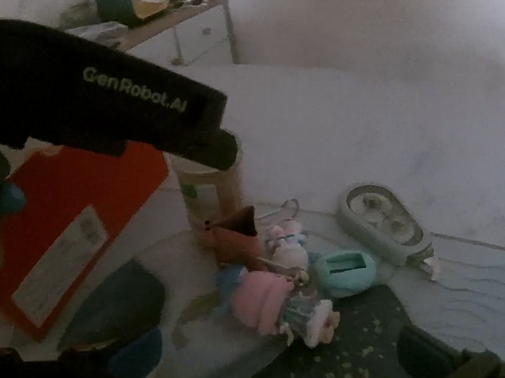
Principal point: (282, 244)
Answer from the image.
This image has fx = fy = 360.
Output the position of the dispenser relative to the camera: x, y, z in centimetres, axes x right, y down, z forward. (7.0, -1.8, 24.9)
